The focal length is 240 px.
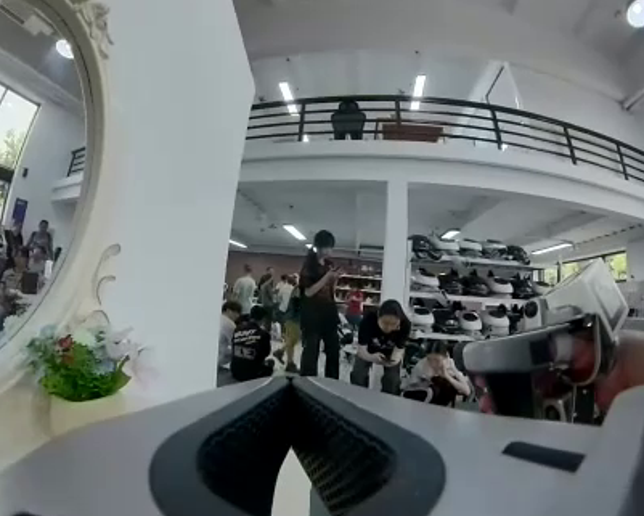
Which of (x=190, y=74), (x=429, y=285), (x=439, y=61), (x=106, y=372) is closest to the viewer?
(x=106, y=372)

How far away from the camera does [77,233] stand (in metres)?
0.291

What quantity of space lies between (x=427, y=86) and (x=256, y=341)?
5715mm

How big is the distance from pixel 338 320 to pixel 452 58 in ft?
16.686

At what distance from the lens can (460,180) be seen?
2622mm

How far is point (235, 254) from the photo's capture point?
5.684 m

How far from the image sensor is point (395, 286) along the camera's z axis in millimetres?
2490

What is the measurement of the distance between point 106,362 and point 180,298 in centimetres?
38.0

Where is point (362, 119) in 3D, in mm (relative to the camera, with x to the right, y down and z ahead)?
(609, -1992, 3230)

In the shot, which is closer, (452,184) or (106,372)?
(106,372)

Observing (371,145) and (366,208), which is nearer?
(371,145)

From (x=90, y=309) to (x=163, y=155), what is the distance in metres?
0.405

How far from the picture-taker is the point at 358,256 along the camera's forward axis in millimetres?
5829

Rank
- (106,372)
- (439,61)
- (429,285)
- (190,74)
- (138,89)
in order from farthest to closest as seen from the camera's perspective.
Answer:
(439,61) > (429,285) > (190,74) > (138,89) > (106,372)

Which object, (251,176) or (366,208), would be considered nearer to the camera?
(251,176)

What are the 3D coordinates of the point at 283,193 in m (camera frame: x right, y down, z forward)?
(-0.588, -0.999, 3.636)

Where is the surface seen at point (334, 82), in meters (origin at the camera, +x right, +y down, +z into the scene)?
(0.340, -3.685, 4.469)

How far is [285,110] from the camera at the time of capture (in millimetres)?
3372

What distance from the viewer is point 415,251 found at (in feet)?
8.560

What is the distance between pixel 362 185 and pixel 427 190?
857 mm

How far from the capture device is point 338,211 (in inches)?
164.52

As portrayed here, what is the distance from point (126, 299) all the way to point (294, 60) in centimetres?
532.5

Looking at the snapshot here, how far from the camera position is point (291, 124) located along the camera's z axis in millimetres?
3199
